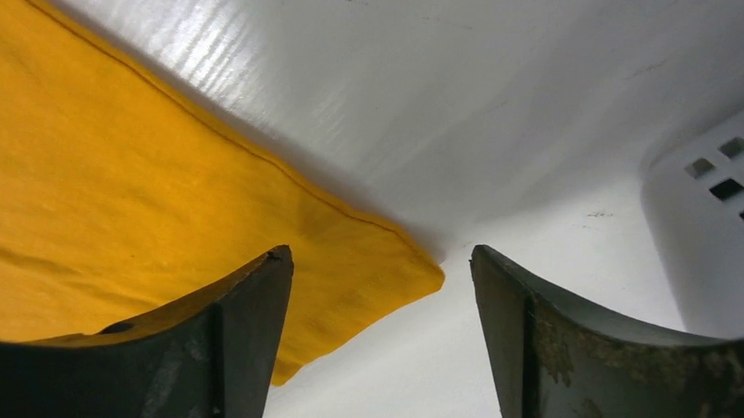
Input: Distance from the jaw tips to the orange cloth at <138, 200> along the approach axis? (in cm) Return JSON.
Output: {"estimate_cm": 1.0}
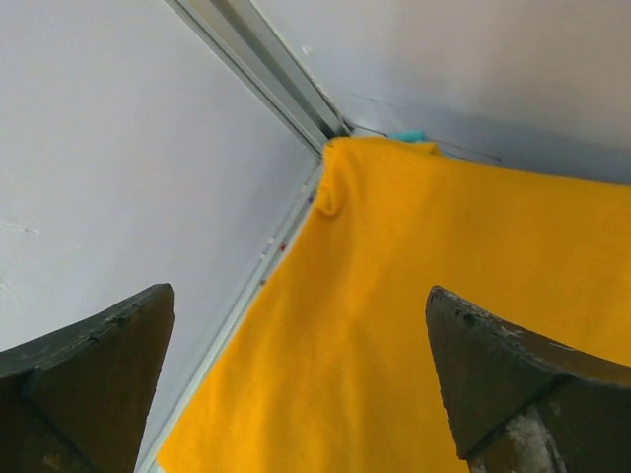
Input: Distance from the jaw tips to the orange cloth at <583, 256> along the approach axis? (in cm) Return JSON.
Output: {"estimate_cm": 4.3}
